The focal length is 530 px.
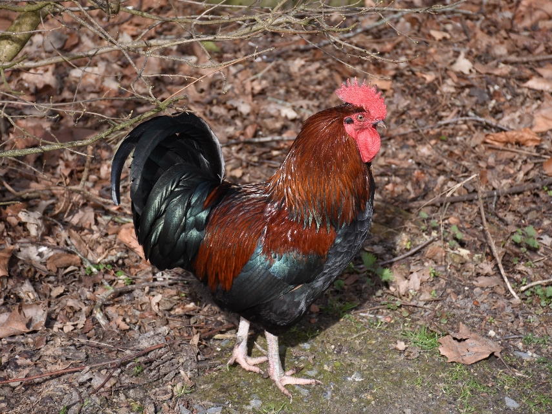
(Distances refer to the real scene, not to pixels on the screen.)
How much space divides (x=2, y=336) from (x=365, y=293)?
3021 mm

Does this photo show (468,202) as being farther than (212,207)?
Yes

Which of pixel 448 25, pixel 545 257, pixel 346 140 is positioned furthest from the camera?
pixel 448 25

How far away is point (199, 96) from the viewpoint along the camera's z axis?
6597 millimetres

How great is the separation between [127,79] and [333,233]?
387 centimetres

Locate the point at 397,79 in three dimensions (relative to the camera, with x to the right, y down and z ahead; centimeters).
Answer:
(158, -166, 689)

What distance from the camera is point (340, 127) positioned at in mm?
3720

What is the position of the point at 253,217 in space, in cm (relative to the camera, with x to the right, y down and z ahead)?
(-16, 7, 385)

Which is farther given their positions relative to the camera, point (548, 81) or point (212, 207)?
point (548, 81)

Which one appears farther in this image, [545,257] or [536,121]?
[536,121]

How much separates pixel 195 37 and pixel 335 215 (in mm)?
1622

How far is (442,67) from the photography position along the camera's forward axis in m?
6.98

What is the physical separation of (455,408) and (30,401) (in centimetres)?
300

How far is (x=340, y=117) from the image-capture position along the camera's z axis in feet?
12.2

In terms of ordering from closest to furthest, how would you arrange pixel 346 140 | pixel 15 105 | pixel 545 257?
1. pixel 346 140
2. pixel 545 257
3. pixel 15 105

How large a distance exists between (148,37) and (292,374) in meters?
4.89

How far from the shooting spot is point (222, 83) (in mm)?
6816

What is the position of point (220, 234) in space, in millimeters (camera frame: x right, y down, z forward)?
(-402, 199, 3841)

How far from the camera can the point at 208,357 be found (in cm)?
425

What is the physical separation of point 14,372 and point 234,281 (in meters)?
1.75

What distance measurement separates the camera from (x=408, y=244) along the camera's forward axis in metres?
5.24

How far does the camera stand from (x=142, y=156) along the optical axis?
137 inches

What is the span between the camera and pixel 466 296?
187 inches
